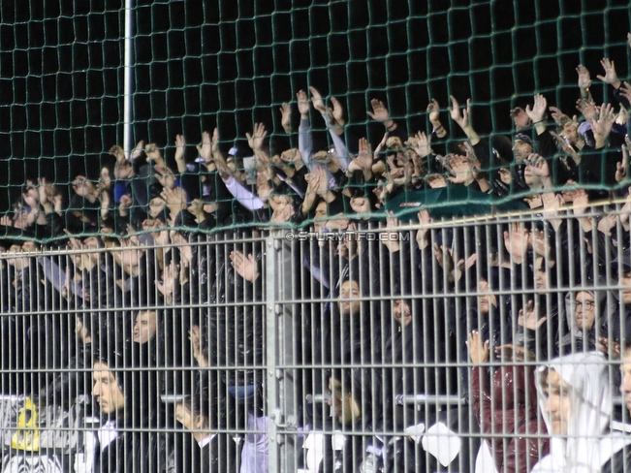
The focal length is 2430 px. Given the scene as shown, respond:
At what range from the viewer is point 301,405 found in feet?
29.0

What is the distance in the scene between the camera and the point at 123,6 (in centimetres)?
1702

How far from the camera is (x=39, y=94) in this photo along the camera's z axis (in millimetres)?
19704

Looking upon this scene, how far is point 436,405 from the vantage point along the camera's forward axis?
27.0ft

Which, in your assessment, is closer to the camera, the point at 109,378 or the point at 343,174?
the point at 109,378

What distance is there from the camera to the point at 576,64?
1587 cm

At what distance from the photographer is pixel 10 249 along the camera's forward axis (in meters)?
11.2

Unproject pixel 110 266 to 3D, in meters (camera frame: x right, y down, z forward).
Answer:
(-0.81, 0.12, 9.64)

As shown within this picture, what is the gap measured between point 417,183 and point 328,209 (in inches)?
30.1

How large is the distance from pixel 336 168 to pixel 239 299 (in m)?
2.59

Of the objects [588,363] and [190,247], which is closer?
[588,363]

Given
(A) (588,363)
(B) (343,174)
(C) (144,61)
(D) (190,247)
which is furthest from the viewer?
(C) (144,61)

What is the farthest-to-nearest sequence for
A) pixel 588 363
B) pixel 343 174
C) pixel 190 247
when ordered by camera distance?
pixel 343 174
pixel 190 247
pixel 588 363

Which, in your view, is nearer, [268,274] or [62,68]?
[268,274]

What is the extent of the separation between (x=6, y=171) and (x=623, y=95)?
766 cm

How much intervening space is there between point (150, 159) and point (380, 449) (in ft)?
16.7

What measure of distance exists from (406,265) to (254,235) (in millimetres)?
734

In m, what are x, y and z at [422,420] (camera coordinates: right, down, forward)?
(0.37, 0.63, 8.32)

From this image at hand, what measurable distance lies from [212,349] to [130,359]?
51 cm

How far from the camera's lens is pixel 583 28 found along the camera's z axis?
39.6 feet

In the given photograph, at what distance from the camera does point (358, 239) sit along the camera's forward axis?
8.55 meters

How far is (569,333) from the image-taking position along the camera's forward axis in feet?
25.8

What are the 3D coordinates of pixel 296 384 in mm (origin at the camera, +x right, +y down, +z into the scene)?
(-70, 534, 8791)
